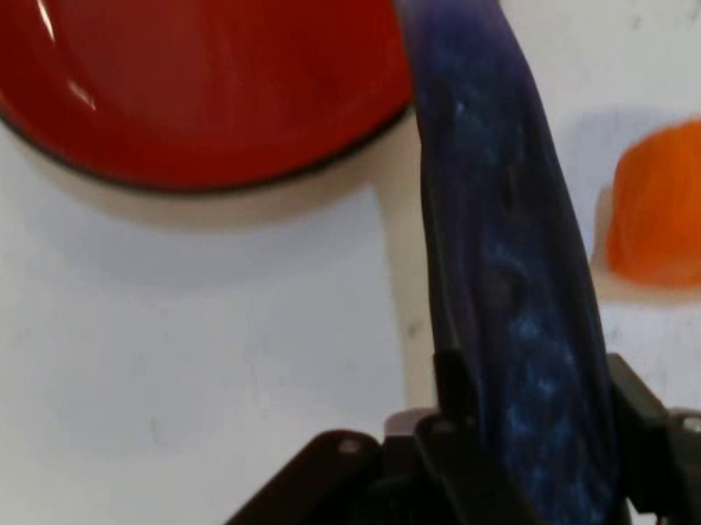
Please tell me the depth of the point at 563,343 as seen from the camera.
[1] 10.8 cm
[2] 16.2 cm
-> [2] 16.2 cm
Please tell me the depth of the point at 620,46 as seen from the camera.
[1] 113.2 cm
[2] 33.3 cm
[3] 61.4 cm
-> [2] 33.3 cm
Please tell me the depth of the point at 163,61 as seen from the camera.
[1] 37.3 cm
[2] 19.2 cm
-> [1] 37.3 cm
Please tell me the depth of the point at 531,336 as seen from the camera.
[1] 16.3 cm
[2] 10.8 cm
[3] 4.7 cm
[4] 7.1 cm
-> [1] 16.3 cm
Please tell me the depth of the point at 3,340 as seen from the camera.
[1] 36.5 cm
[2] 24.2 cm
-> [1] 36.5 cm
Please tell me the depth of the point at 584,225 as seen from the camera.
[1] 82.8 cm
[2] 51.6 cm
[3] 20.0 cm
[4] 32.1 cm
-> [4] 32.1 cm
